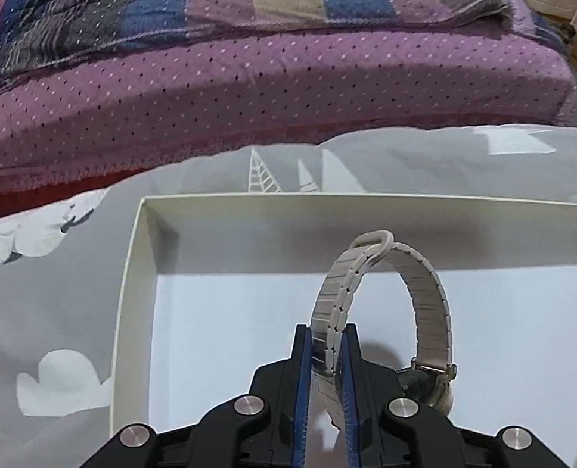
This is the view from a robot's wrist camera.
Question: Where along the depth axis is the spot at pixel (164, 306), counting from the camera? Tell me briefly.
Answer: That's 0.17 m.

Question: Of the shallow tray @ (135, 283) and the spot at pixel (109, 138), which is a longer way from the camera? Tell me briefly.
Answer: The spot at pixel (109, 138).

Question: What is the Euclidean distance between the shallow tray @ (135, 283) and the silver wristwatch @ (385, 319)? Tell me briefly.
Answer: 0.12 m

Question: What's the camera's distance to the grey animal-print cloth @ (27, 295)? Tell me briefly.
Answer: It's roughly 0.17 m from the lens.

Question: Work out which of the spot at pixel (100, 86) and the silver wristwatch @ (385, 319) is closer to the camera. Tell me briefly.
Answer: The silver wristwatch @ (385, 319), by the look of it.

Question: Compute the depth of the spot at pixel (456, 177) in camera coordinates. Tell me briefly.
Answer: Close to 0.21 m.

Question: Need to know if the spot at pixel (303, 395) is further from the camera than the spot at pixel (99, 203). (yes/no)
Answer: No

